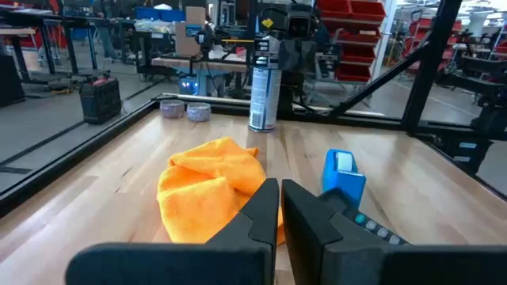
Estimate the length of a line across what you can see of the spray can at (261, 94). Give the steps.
True span ≈ 6.1 cm
Edges: (251, 94), (278, 96)
Span in the image = √((278 - 251)² + (96 - 94)²) = 27 px
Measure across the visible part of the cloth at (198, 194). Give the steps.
True span ≈ 15.4 cm
Edges: (160, 209), (264, 171)
Span in the image = √((264 - 160)² + (209 - 171)²) = 111 px
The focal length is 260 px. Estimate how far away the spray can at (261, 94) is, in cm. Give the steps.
Distance from the camera = focal length · true span / span in the image = 260 · 6.1 / 27 = 58.7 cm
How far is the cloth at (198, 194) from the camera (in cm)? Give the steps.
Distance from the camera = focal length · true span / span in the image = 260 · 15.4 / 111 = 36.1 cm
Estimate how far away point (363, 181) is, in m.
0.335
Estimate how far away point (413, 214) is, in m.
0.374
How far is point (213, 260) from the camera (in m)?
0.035
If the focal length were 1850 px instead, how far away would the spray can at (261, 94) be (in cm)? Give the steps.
Distance from the camera = focal length · true span / span in the image = 1850 · 6.1 / 27 = 418.0 cm
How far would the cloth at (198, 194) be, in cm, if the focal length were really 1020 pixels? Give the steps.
Distance from the camera = focal length · true span / span in the image = 1020 · 15.4 / 111 = 141.5 cm
